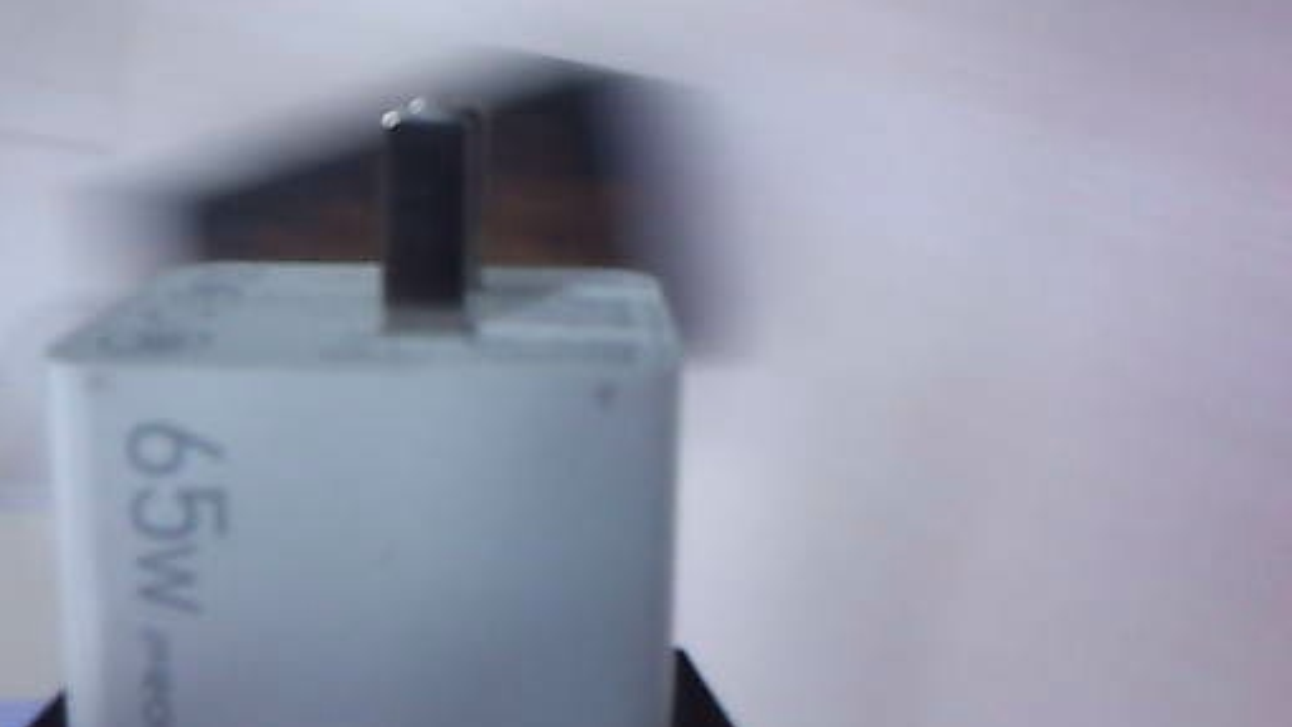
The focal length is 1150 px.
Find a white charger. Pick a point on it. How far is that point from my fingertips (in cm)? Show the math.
Where the fingertips would meet: at (388, 680), depth ≈ 9.6 cm
White charger: at (366, 495), depth ≈ 7.8 cm
Ahead = object depth - fingertip depth = 7.8 - 9.6 = -1.8 cm
Right of the fingertips ≈ 0.0 cm
Down from the fingertips ≈ -1.9 cm
Total distance = √(ahead² + right² + down²) = √((-1.8)² + 0.0² + (-1.9)²) = 2.6 cm
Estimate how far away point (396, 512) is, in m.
0.079
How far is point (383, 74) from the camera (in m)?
0.381
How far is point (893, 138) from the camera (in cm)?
26.0
